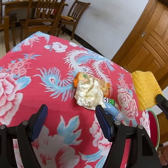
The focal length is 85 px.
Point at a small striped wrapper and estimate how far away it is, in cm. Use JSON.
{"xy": [109, 100], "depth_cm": 18.4}
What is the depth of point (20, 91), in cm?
14.4
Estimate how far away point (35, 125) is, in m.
0.073
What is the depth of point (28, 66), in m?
0.187
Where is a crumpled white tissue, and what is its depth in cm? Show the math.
Position in the image: (89, 95)
Edges: (74, 98), (102, 91)
Size in the image = sqrt((102 - 74)^2 + (98 - 91)^2) = 29 px
Real size: about 5.2 cm
Depth = focal length * real size / size in the image = 85 * 5.2 / 29 = 15.2 cm
